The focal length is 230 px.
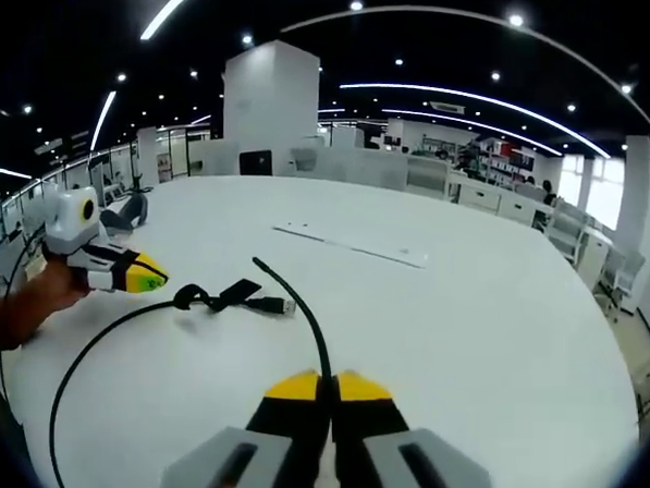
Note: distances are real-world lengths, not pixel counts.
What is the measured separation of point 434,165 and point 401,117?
470.3 centimetres

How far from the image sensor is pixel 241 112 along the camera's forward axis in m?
2.645

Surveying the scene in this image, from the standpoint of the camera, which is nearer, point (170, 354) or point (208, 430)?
point (208, 430)

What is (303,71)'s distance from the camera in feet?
8.535

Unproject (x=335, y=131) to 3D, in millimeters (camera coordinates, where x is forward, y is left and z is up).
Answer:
(2325, -118, 1254)

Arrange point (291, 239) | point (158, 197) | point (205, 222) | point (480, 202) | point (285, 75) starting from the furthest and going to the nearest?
point (285, 75), point (480, 202), point (158, 197), point (205, 222), point (291, 239)

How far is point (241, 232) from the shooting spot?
0.437 metres

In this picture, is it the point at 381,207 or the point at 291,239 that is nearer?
the point at 291,239

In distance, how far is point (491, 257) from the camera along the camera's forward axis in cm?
36.6

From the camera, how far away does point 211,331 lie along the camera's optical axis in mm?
197

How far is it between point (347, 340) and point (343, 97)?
6634mm

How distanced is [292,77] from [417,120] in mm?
4215

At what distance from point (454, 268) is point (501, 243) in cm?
25.7

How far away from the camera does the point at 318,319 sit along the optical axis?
223 millimetres

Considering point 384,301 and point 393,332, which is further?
point 384,301

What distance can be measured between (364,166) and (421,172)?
1123 millimetres

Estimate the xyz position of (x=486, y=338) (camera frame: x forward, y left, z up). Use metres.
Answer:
(0.186, -0.174, -0.097)

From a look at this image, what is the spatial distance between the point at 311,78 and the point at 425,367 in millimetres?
3725

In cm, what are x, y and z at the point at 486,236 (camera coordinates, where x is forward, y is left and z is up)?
(47.3, -40.3, 2.6)

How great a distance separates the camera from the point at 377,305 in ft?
0.804

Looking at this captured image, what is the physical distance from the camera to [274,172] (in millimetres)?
2840

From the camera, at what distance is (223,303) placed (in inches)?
9.23

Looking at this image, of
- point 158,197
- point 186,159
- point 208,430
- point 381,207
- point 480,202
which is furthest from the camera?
point 186,159
